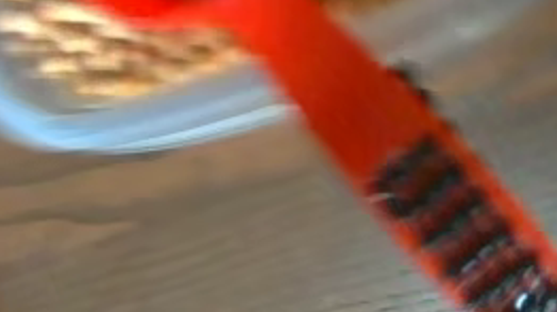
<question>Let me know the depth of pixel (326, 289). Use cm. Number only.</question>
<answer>22.3</answer>
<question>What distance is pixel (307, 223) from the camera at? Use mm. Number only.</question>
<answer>222</answer>
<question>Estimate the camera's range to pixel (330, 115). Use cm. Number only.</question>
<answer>12.1</answer>
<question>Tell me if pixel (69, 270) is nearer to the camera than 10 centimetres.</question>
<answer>No</answer>
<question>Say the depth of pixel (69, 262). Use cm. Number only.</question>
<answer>28.0</answer>
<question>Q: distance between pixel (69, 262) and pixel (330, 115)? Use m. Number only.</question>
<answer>0.189</answer>
